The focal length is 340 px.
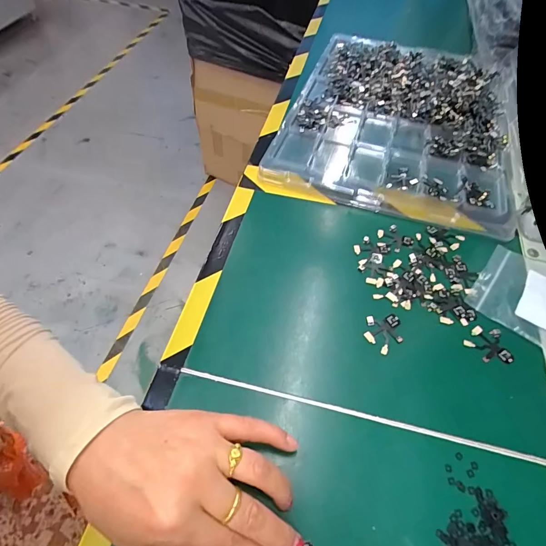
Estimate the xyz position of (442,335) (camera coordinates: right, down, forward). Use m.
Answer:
(0.143, 0.053, 0.291)

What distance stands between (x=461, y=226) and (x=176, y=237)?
1.255 metres

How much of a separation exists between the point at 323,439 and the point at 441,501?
83 millimetres

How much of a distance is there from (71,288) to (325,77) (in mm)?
1101

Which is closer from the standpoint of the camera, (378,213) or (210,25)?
(378,213)

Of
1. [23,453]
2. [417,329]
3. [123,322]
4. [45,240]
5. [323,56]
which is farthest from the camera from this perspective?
[45,240]

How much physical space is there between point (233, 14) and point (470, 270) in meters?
1.381

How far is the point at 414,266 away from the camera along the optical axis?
0.330 metres

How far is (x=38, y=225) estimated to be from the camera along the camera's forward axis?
4.744ft

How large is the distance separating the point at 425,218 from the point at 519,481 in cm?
23.8

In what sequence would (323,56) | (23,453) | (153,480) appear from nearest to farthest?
(153,480)
(23,453)
(323,56)

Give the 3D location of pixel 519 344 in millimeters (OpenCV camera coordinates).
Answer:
(205, 59, 286)

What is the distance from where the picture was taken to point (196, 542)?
179mm

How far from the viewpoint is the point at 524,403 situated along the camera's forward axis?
0.863ft

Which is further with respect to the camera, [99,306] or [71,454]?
[99,306]

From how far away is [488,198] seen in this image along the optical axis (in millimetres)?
372

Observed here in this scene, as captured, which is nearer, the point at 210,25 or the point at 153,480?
the point at 153,480

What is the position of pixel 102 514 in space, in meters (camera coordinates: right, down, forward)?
(-0.092, 0.130, 0.185)

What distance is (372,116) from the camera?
1.533 ft

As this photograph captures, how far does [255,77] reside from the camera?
1257 mm

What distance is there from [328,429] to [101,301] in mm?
1129

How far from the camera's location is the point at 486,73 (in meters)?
0.533

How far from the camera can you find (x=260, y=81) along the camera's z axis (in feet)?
4.173
